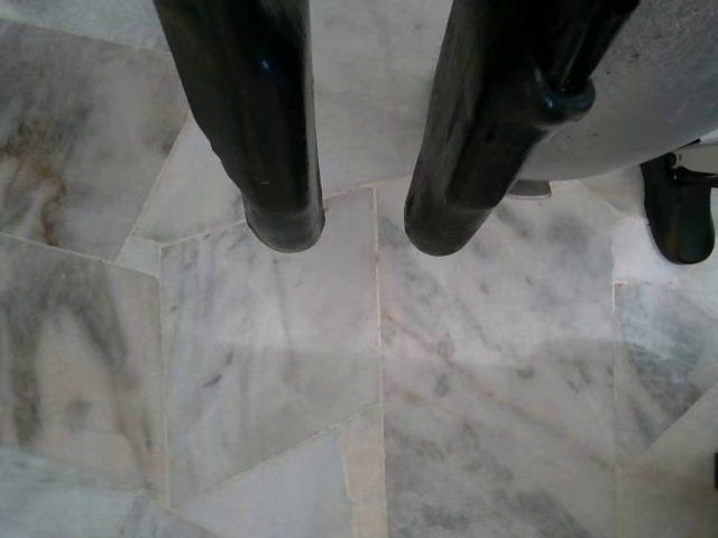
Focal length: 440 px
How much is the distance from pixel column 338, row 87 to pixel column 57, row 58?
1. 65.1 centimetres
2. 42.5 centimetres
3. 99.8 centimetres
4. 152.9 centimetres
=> 2.
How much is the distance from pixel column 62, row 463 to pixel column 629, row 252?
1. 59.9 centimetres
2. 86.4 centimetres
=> 2.
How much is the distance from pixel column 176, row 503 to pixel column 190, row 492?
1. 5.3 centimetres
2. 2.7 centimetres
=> 2.
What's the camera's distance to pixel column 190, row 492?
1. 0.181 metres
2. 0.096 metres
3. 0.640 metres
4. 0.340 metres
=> 3.
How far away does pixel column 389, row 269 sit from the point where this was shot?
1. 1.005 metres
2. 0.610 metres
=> 2.
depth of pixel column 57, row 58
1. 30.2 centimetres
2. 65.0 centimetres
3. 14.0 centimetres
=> 2.
